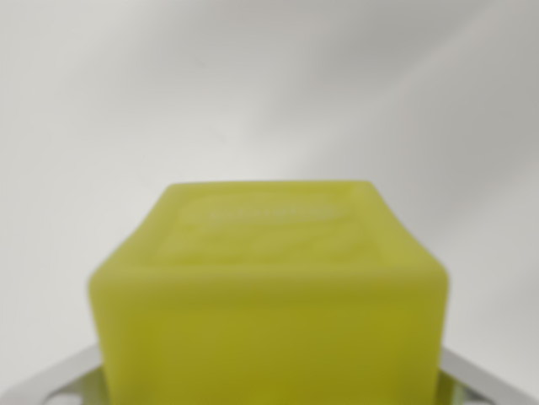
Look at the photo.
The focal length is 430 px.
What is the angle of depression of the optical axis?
72 degrees
